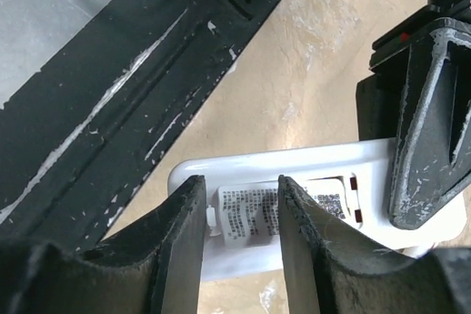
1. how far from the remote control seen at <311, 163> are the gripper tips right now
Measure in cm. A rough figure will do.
3 cm
